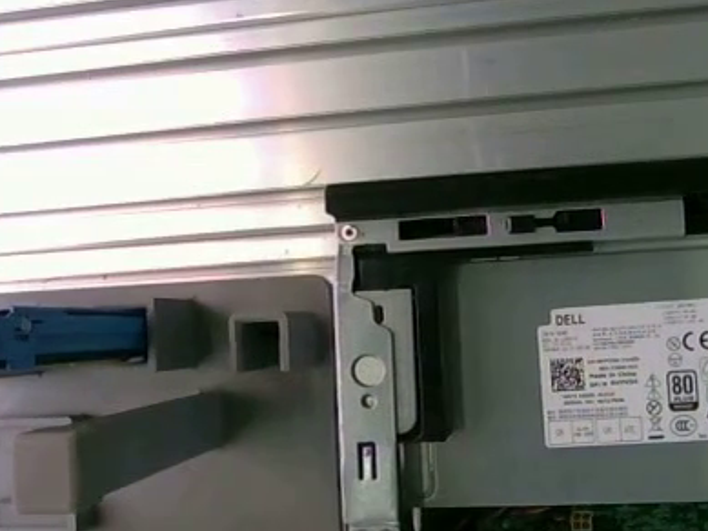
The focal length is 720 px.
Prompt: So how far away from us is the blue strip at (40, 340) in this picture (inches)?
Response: 11.9in

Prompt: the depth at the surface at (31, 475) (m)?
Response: 0.268m

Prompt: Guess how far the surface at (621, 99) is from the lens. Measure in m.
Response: 0.366m

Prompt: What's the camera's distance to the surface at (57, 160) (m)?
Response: 0.442m

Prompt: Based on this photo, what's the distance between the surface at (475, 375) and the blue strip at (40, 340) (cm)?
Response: 18.1cm

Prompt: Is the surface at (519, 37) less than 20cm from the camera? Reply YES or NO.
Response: NO

